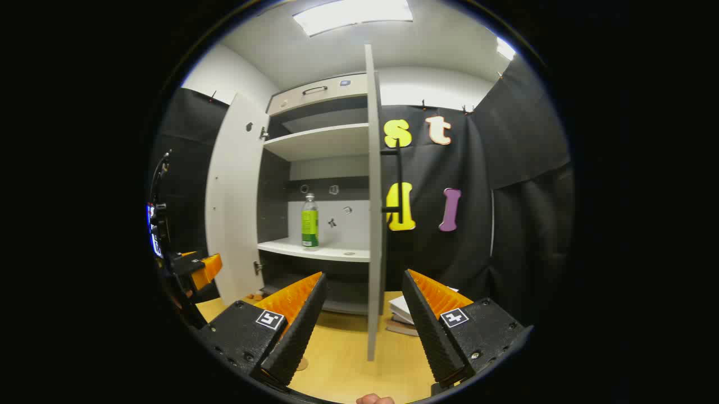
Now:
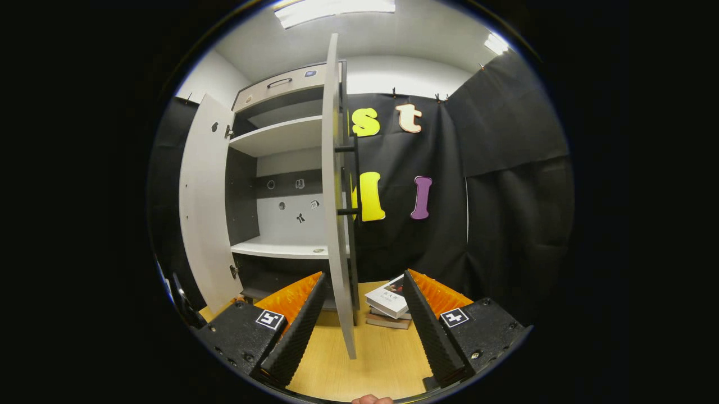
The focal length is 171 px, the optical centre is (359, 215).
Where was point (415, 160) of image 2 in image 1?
[444, 172]
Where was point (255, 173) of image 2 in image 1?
[288, 176]
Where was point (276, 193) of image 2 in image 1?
[308, 197]
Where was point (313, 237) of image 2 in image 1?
[344, 241]
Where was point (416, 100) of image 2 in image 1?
[444, 112]
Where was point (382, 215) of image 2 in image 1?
[412, 226]
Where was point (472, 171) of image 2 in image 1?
[498, 184]
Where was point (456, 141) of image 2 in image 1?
[483, 153]
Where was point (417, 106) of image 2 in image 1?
[446, 118]
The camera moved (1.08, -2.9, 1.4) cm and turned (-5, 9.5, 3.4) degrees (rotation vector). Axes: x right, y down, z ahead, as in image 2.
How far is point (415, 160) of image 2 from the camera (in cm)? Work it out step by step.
Same point in image 1: (444, 172)
Lens distortion: too large to triangulate
Depth ≈ 94.2 cm
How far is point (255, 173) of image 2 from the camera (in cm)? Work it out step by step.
Same point in image 1: (288, 176)
Lens distortion: too large to triangulate
Depth ≈ 63.8 cm
